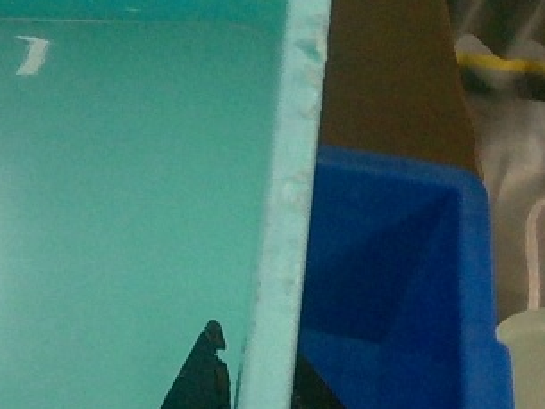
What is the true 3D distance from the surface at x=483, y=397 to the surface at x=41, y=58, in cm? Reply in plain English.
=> Roughly 24.9 cm.
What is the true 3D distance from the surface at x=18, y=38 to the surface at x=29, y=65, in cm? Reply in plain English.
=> Roughly 0.8 cm.
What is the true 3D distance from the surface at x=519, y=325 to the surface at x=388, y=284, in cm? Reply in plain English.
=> Roughly 39.0 cm.
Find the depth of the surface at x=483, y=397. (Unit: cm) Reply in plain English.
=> Depth: 33.0 cm.
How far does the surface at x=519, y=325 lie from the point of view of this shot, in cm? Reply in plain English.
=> About 81.4 cm.
